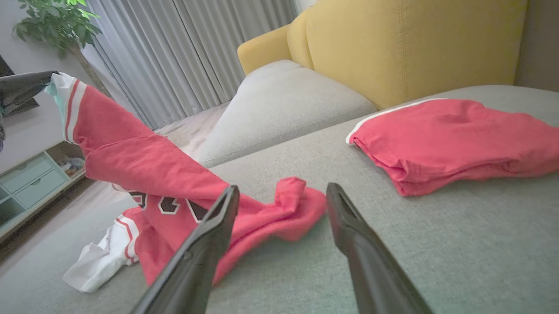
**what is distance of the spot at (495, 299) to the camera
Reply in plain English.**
In this image, the depth of the spot at (495, 299) is roughly 123 mm.

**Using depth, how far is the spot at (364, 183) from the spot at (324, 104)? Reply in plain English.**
The straight-line distance between the spot at (364, 183) and the spot at (324, 104) is 433 mm.

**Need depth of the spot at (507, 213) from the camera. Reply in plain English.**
The camera is separated from the spot at (507, 213) by 160 mm.

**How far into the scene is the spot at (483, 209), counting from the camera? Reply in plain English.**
The spot at (483, 209) is at a depth of 169 mm.

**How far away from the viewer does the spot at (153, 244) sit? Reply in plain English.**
The spot at (153, 244) sits 239 mm from the camera.

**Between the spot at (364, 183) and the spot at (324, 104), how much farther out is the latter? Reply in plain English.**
Depth-wise, the spot at (324, 104) exceeds the spot at (364, 183) by 377 mm.

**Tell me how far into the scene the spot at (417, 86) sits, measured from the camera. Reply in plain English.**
From where the picture was taken, the spot at (417, 86) is about 498 mm away.

